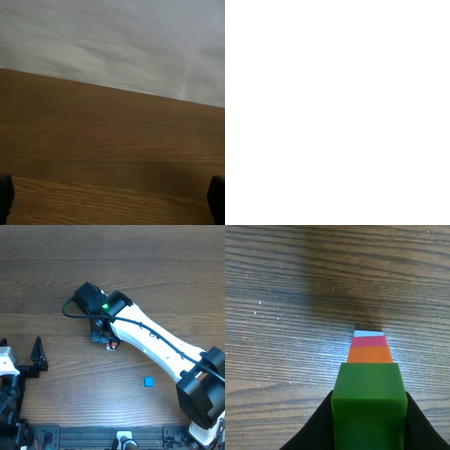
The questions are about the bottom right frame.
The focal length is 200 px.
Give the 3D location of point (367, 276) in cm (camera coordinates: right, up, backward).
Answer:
(2.5, 5.1, -16.8)

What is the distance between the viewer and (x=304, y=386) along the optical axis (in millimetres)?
210

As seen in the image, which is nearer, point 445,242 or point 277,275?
point 445,242

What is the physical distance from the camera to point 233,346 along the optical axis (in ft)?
0.676

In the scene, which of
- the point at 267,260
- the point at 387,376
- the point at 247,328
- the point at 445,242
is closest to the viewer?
the point at 387,376

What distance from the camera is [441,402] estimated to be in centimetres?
19.5

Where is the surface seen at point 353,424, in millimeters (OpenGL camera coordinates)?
(6, -30, -71)

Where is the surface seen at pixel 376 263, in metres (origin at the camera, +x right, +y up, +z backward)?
(0.032, 0.060, -0.164)

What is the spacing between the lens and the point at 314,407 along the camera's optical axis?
21.7 cm

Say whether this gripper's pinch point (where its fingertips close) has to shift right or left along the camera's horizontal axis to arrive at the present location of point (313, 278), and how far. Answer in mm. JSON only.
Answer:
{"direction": "left", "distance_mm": 35}

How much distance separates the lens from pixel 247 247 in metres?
0.176

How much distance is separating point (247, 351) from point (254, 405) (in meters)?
0.061

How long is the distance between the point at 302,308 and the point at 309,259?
0.134ft

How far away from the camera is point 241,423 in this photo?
236 millimetres

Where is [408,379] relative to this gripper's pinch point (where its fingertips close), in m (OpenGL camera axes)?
(0.054, -0.011, -0.096)

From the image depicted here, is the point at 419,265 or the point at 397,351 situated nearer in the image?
the point at 419,265

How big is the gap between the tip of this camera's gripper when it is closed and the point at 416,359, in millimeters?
107

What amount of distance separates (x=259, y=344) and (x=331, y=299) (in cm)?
8.1

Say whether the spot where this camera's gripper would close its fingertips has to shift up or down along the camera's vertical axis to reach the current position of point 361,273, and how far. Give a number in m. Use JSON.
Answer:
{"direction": "up", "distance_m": 0.083}

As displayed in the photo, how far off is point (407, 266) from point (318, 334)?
0.097 m

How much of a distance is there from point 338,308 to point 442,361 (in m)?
0.109

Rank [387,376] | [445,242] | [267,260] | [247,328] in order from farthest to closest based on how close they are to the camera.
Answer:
1. [247,328]
2. [267,260]
3. [445,242]
4. [387,376]

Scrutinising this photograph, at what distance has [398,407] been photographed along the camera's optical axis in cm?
7.1

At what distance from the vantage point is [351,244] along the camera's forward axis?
0.162m

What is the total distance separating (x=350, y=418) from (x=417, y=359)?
0.428 feet

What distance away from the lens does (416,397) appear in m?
0.197
